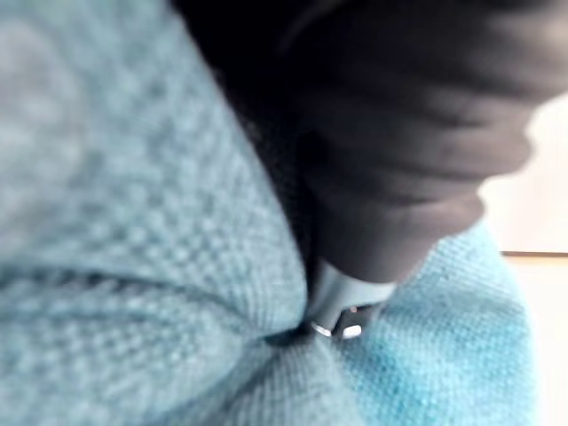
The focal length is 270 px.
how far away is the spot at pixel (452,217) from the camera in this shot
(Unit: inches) 2.2 in.
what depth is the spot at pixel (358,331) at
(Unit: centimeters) 8.7 cm.
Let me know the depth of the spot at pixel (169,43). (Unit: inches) 1.5 in.
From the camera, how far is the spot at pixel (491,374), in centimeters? 8.3 cm.
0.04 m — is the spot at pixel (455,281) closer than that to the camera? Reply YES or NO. NO.
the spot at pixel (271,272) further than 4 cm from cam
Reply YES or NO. YES.
